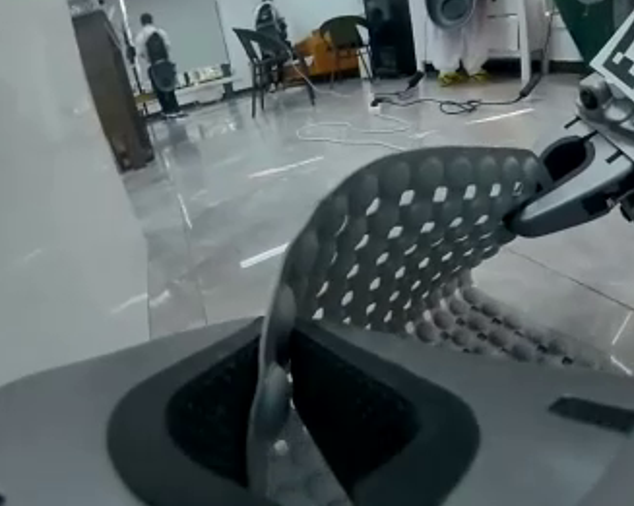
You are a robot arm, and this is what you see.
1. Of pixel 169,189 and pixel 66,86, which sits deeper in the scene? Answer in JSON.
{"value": "pixel 169,189"}
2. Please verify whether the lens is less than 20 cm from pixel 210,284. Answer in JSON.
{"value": false}
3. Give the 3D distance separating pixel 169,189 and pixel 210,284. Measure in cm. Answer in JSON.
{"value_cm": 57.8}
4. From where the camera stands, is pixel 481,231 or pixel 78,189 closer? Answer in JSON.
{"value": "pixel 481,231"}
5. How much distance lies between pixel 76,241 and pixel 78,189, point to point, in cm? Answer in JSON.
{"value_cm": 8.1}
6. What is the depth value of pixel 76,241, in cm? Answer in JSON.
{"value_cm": 23.7}
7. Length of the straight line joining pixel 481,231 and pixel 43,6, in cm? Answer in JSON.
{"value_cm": 55.8}
